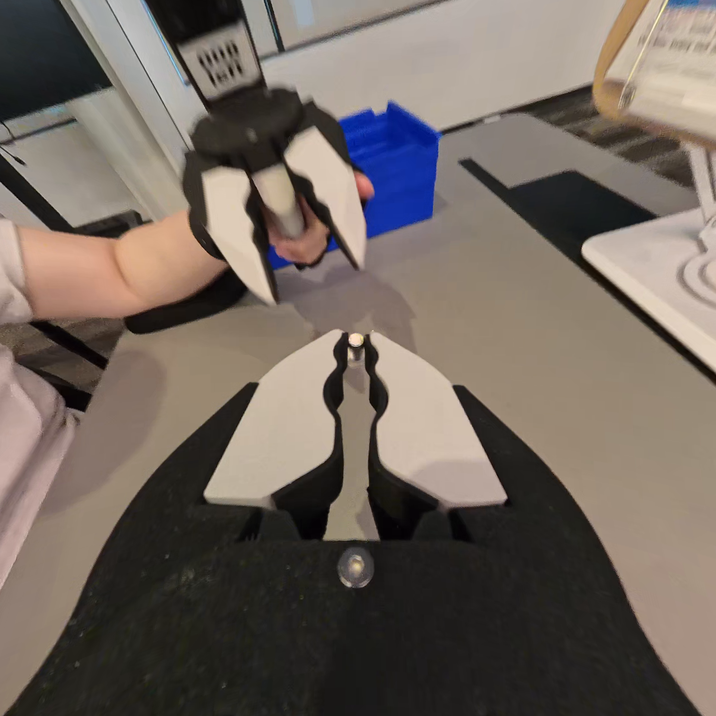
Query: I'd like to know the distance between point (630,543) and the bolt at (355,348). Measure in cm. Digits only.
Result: 20.4
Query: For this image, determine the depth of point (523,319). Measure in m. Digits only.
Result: 0.296
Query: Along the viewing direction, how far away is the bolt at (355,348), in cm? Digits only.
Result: 13.7
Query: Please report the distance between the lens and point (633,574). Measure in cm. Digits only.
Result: 17.1
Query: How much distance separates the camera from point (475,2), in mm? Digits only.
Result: 2001
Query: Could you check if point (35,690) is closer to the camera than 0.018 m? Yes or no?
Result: No.
